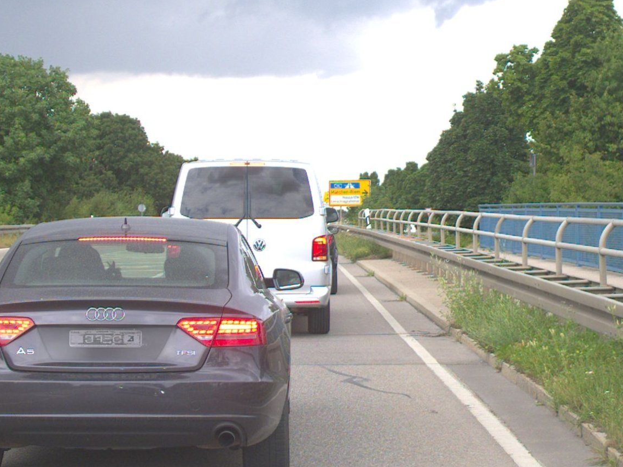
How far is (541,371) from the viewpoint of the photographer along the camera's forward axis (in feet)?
49.0

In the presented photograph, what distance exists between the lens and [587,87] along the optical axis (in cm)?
5394

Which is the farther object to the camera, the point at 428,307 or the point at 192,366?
the point at 428,307

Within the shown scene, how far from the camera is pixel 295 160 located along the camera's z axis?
20516 millimetres

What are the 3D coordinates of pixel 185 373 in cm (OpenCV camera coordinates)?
(-61, 67, 905)

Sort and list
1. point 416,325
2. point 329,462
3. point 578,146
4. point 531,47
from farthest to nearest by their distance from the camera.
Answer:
point 531,47
point 578,146
point 416,325
point 329,462

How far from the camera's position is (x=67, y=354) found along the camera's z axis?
30.2 feet

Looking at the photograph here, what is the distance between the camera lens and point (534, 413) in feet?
43.7

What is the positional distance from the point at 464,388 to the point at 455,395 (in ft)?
1.77

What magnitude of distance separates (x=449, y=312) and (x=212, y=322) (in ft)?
49.0

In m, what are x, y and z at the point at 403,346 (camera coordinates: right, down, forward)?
(0.94, 1.16, 19.28)

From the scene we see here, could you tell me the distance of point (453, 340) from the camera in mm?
20076

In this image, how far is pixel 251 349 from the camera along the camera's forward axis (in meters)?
9.23

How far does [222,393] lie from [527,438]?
135 inches

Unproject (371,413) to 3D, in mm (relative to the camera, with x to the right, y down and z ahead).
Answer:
(423, 1265, 13251)

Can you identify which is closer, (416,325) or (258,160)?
(258,160)

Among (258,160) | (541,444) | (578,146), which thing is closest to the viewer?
(541,444)

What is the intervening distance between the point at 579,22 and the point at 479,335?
36685mm

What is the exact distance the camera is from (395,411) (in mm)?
13414

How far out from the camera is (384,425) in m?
12.6

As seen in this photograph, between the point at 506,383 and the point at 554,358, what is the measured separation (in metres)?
0.84

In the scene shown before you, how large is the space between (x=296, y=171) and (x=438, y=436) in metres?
8.65

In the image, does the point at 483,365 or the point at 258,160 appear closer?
the point at 483,365
